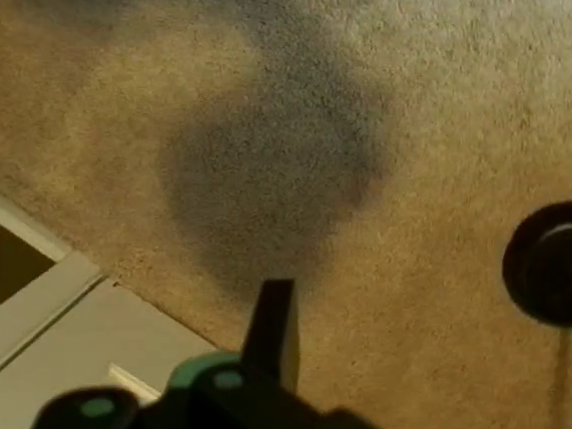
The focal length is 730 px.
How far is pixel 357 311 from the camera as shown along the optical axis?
4.192ft

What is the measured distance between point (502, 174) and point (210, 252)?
51.0cm

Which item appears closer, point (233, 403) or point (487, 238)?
point (233, 403)

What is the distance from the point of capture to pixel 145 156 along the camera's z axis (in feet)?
4.121

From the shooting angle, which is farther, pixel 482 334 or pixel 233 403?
pixel 482 334

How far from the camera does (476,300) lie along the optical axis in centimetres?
123.9

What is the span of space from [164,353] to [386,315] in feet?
1.240

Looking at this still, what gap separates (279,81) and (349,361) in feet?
1.661

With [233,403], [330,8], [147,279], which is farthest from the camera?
[147,279]

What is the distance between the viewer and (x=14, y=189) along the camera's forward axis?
1.304 metres

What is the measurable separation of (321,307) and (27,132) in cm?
57.3

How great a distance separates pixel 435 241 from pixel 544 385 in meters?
0.336

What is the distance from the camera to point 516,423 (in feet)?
4.244

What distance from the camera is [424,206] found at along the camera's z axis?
120.4 centimetres

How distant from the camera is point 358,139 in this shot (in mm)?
1187

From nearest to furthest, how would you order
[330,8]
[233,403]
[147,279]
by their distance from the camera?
[233,403], [330,8], [147,279]

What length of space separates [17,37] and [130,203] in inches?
12.52

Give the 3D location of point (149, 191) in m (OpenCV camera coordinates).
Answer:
(-0.227, -0.038, 1.272)

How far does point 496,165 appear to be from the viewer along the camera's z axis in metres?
1.163

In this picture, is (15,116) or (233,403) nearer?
(233,403)

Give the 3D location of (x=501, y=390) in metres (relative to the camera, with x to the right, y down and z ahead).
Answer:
(0.385, 0.315, 1.280)

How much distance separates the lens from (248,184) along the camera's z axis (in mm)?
1241

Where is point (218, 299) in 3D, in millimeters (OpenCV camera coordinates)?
(-116, 149, 1308)
